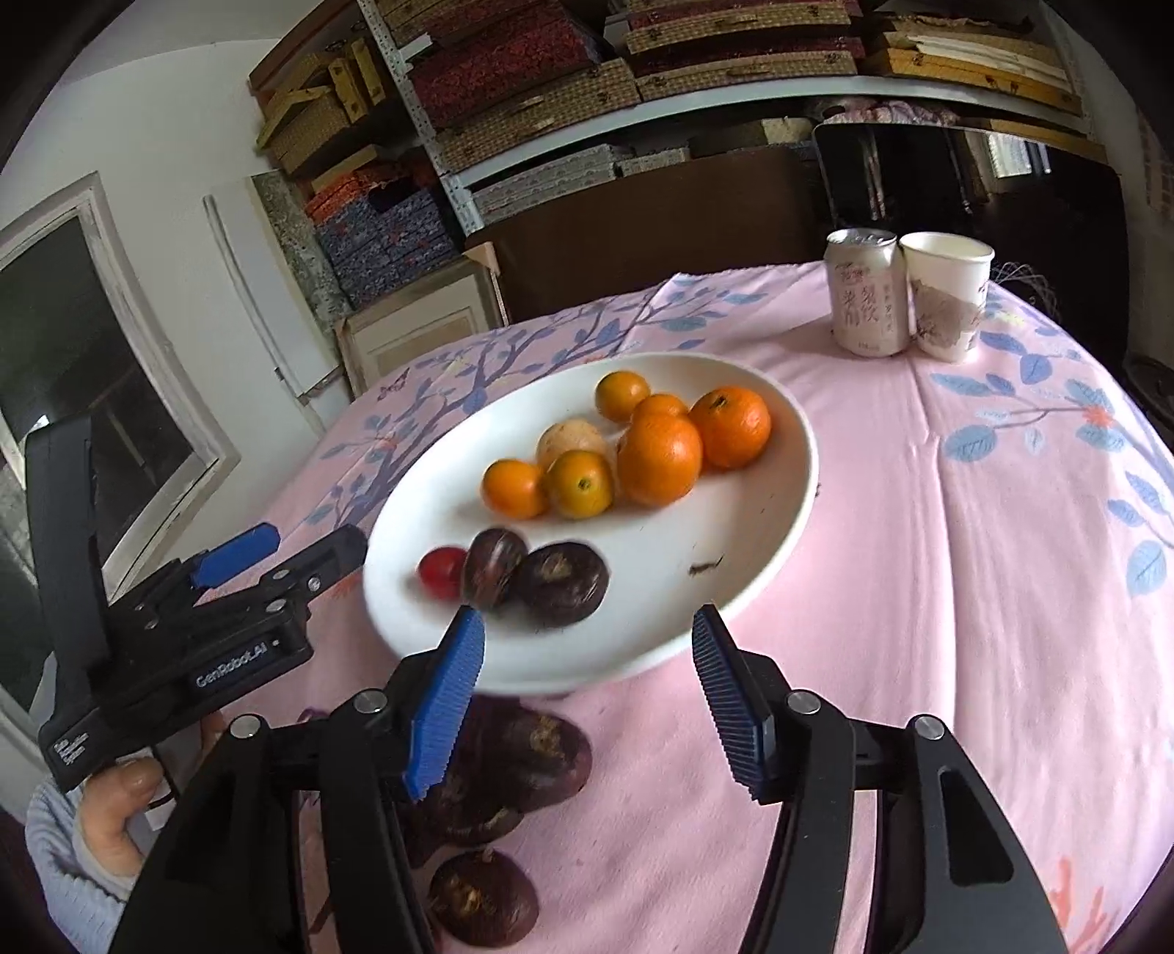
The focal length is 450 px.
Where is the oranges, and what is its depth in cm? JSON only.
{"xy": [660, 455], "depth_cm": 20.7}
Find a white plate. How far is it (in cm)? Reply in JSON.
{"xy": [792, 470], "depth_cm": 19.5}
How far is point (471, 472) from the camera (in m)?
0.316
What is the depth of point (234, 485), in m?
1.024
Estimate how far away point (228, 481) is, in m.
1.008
